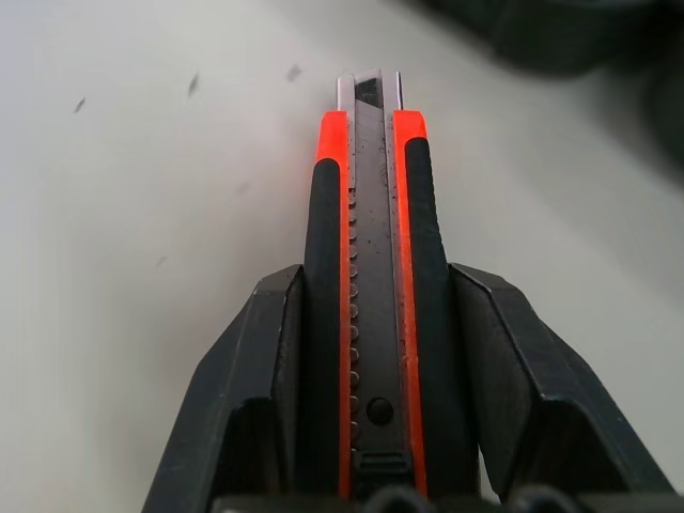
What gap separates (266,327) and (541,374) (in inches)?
1.66

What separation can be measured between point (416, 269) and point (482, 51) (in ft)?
0.274

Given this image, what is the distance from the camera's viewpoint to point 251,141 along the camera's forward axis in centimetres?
11.7

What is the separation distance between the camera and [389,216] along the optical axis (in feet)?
0.329

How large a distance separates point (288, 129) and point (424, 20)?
2.35 inches

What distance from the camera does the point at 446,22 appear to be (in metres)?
0.132

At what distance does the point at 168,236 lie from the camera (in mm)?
109

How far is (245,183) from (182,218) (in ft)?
0.062

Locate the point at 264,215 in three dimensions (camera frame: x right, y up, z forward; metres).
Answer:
(-0.019, 0.011, 0.107)

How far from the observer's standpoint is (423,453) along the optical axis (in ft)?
0.243

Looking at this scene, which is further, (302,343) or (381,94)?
(381,94)

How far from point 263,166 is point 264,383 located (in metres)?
0.068

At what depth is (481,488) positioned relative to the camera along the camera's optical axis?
76mm

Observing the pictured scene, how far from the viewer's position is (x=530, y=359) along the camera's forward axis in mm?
62

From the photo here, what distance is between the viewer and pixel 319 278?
88mm

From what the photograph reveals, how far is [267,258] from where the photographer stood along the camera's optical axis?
103 mm

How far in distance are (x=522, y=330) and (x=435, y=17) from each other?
0.111m

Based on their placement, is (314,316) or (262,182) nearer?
(314,316)

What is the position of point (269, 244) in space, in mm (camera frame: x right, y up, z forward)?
(-17, 4, 104)

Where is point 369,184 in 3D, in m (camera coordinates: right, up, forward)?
(0.007, 0.019, 0.106)
